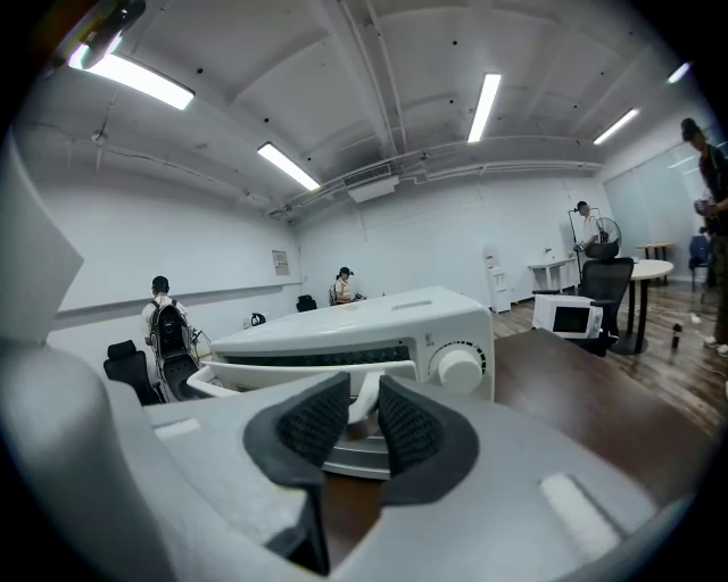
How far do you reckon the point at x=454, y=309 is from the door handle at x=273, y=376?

0.6ft

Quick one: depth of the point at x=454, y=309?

0.5ft

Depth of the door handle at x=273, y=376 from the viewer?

0.5ft

